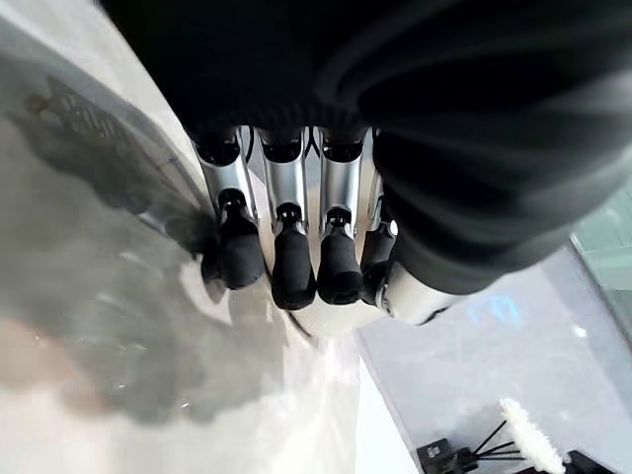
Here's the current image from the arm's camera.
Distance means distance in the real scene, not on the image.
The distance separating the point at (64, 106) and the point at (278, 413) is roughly 10.3 centimetres.
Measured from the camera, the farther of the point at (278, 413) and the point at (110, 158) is the point at (278, 413).
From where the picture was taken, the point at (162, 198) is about 9.1 centimetres away.
